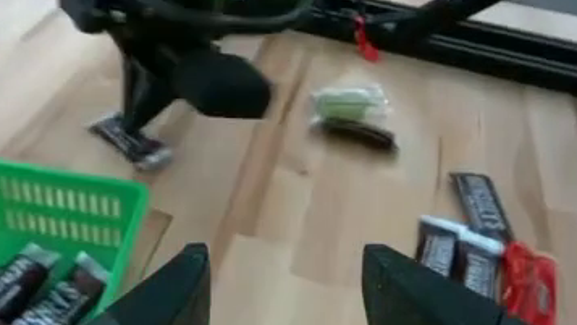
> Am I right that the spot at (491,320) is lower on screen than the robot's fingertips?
yes
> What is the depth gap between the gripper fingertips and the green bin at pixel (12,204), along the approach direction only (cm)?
roughly 20.2 cm
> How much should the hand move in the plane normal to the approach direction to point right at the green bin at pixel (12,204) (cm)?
left 15.3 cm / down 7.3 cm
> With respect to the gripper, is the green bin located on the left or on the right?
left
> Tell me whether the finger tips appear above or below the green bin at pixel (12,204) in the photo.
below
